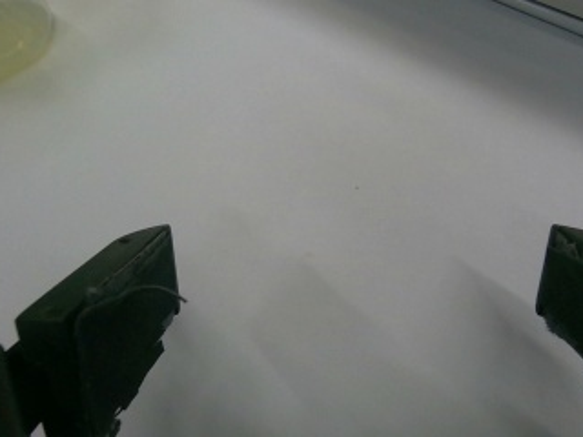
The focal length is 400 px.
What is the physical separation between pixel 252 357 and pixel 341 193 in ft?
0.197

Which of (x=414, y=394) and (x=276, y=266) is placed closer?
(x=414, y=394)

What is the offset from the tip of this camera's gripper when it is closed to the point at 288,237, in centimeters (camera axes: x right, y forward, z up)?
(-1.8, 2.0, 0.0)

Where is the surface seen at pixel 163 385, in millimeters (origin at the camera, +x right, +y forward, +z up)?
(-37, 117, -48)

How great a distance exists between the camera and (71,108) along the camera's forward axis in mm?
179

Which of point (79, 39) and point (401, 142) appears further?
point (79, 39)

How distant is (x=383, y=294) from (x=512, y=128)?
0.077 m

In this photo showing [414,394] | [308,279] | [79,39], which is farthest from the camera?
[79,39]

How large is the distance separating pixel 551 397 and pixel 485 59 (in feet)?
0.405

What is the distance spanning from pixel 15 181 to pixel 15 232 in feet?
0.079

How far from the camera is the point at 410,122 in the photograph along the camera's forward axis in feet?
0.472

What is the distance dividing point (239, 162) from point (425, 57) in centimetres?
8.7

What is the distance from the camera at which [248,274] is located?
0.128 meters

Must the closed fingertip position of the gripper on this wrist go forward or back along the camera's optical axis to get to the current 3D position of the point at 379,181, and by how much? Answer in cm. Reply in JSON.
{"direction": "forward", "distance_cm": 2.4}

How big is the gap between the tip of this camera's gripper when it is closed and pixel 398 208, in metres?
0.027

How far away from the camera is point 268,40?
178mm

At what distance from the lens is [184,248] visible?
0.137 m

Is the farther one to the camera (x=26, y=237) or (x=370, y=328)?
(x=26, y=237)

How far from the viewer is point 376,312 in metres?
0.115

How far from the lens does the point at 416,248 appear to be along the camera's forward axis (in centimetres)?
12.2

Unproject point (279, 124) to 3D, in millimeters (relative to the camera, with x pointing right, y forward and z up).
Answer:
(-4, 155, 36)

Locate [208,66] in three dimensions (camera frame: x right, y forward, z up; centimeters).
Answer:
(-3.6, 17.7, 6.7)

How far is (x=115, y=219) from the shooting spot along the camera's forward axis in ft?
0.484

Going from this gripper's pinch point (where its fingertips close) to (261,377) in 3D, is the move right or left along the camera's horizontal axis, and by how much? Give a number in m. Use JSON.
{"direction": "left", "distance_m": 0.026}

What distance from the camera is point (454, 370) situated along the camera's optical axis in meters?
0.104

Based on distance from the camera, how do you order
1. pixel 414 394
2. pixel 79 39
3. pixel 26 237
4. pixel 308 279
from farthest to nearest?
1. pixel 79 39
2. pixel 26 237
3. pixel 308 279
4. pixel 414 394

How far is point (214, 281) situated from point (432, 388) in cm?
7.2
